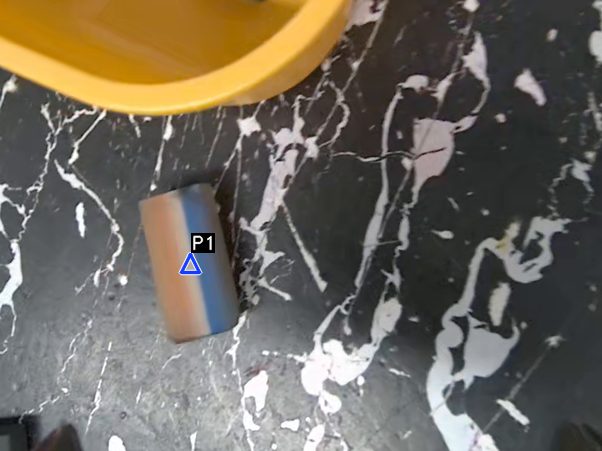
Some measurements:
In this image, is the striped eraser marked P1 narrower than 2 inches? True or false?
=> True.
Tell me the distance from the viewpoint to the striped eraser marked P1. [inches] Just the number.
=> 6.2
